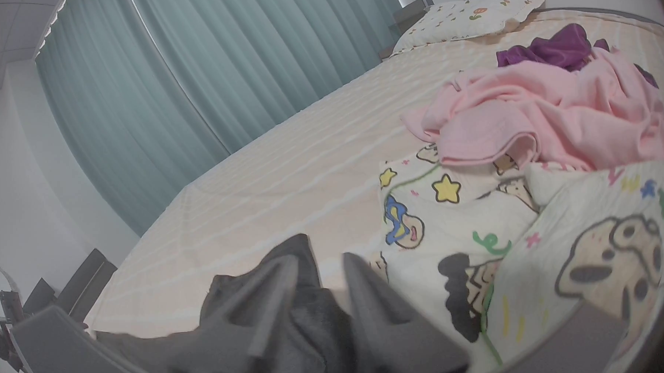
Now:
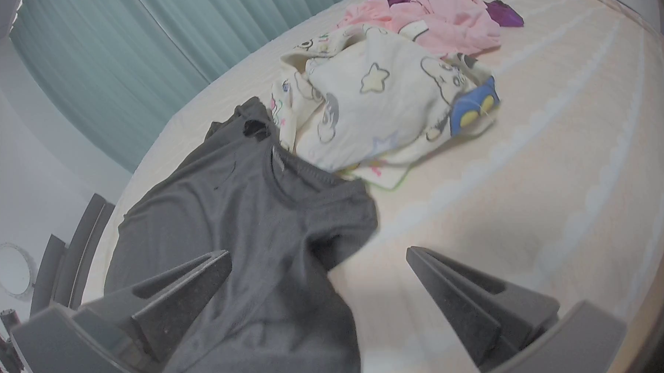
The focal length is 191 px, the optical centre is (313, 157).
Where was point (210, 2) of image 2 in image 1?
[234, 65]
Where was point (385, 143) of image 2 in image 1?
out of view
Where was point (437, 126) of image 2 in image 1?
out of view
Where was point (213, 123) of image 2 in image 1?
[219, 281]
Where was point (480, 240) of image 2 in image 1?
out of view
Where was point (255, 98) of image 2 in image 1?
[304, 244]
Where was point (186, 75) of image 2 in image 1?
[204, 142]
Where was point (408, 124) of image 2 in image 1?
out of view
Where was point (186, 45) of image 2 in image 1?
[207, 111]
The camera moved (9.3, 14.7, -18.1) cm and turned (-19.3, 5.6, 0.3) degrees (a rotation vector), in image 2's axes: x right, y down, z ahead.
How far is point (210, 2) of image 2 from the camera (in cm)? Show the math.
In image 1: (234, 65)
Lens distortion: too large to triangulate
Depth by eye ~ 102.6 cm
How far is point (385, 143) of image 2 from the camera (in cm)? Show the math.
In image 1: out of view, so can't triangulate
Depth by eye ~ 12.0 cm
